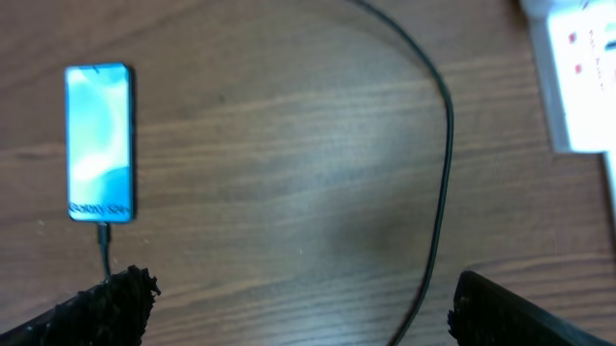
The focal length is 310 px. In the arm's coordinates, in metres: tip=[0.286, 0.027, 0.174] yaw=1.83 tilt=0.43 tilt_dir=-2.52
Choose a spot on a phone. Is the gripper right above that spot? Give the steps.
Phone: pixel (99, 143)
Going straight down, the gripper lands at: (339, 205)
Gap right in the picture ≈ -0.240 m
Gap up in the picture ≈ 0.056 m
Picture right, in the arm's axes = (cos(yaw), sin(yaw)) = (cos(1.83), sin(1.83)) = (-0.256, 0.967)
Picture up, in the arm's axes = (-sin(yaw), cos(yaw)) = (-0.967, -0.256)
Move = gap right × picture right + gap up × picture up = -0.240 × (-0.256, 0.967) + 0.056 × (-0.967, -0.256) = (0.007, -0.246) m
Goal = tip + move = (0.286, 0.027) + (0.007, -0.246) = (0.293, -0.219) m
Distance to move = √(0.007² + (-0.246)²) = 0.246 m
Lined up (within 0.02 m)? 0.246 ≥ 0.02, so no
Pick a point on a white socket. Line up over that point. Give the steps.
White socket: pixel (577, 77)
Going straight down, the gripper lands at: (339, 205)
Gap right in the picture ≈ 0.168 m
Gap up in the picture ≈ 0.098 m
Picture right, in the arm's axes = (cos(yaw), sin(yaw)) = (cos(1.83), sin(1.83)) = (-0.256, 0.967)
Picture up, in the arm's axes = (-sin(yaw), cos(yaw)) = (-0.967, -0.256)
Move = gap right × picture right + gap up × picture up = 0.168 × (-0.256, 0.967) + 0.098 × (-0.967, -0.256) = (-0.138, 0.137) m
Goal = tip + move = (0.286, 0.027) + (-0.138, 0.137) = (0.148, 0.164) m
Distance to move = √((-0.138)² + 0.137²) = 0.194 m
Lined up before moving (within 0.02 m)? 0.194 ≥ 0.02, so no
